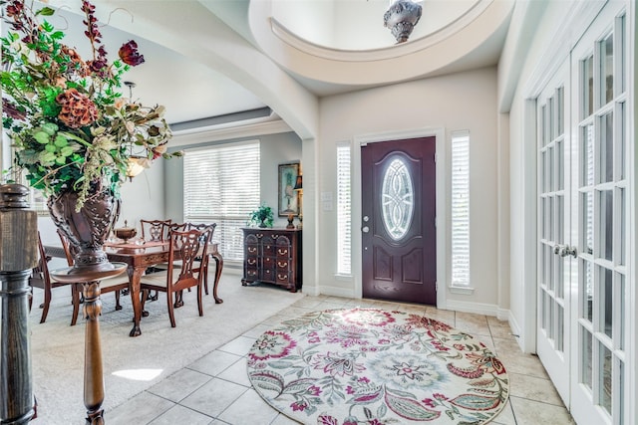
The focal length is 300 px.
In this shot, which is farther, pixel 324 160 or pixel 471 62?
pixel 324 160

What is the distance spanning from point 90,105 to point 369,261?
11.7 ft

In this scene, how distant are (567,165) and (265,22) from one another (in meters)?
2.94

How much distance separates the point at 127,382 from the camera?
213cm

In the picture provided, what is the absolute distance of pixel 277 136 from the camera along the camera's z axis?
17.3ft

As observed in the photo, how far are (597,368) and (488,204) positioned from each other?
222cm

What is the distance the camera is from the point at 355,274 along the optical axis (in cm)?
414

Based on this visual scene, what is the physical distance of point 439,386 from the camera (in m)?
2.09

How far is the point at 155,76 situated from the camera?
3.82 m

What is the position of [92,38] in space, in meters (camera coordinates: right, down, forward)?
(-0.78, -0.60, 1.04)

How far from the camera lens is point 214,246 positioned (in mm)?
3947

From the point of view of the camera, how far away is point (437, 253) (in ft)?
12.0

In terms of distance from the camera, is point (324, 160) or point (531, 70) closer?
point (531, 70)

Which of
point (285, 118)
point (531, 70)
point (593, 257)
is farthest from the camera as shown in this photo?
point (285, 118)

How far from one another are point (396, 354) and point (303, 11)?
4266 millimetres

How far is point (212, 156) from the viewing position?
599cm

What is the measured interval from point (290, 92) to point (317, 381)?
3143 mm

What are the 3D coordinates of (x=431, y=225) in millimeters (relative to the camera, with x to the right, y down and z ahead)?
(1375, 159, 3701)

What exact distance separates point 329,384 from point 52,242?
4.90 m

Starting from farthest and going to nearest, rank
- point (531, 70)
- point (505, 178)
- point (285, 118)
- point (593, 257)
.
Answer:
1. point (285, 118)
2. point (505, 178)
3. point (531, 70)
4. point (593, 257)

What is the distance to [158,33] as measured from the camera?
7.73 ft

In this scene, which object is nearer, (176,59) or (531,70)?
(531,70)

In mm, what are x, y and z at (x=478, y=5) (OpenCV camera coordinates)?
(1570, -2035, 2963)
